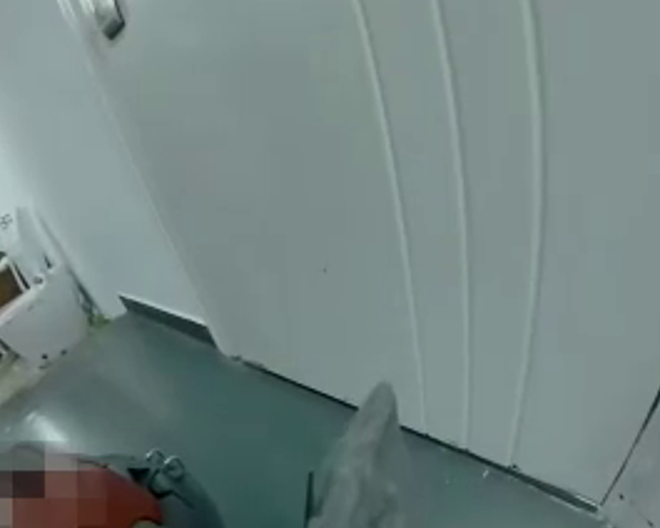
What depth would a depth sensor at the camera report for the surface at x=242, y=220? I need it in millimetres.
669 millimetres

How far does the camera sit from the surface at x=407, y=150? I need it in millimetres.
418 millimetres

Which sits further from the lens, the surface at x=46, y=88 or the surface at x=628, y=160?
The surface at x=46, y=88

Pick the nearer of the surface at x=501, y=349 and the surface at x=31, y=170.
The surface at x=501, y=349

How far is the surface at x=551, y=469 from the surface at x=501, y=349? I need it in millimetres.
217 millimetres

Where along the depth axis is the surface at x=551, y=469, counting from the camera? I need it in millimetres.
453 millimetres

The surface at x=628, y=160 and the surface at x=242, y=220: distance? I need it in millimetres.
551 millimetres

